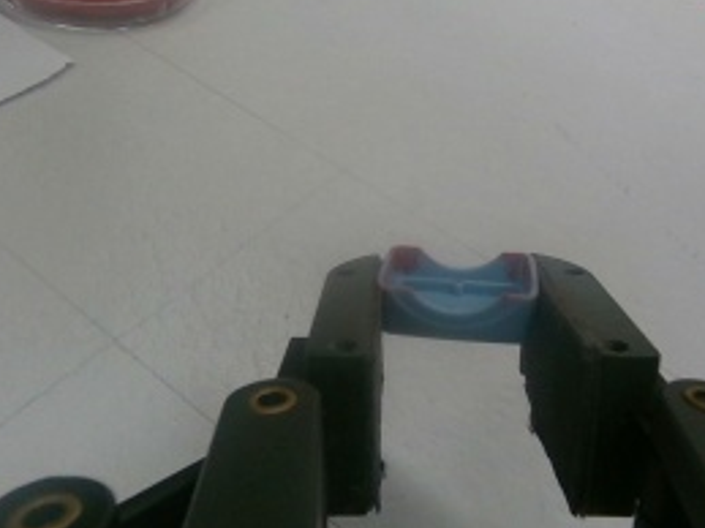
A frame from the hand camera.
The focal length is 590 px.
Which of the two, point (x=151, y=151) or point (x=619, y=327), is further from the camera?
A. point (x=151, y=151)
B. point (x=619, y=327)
A
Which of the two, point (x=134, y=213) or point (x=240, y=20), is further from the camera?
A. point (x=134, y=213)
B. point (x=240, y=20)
B
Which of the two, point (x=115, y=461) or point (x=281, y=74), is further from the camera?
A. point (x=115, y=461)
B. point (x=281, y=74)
B
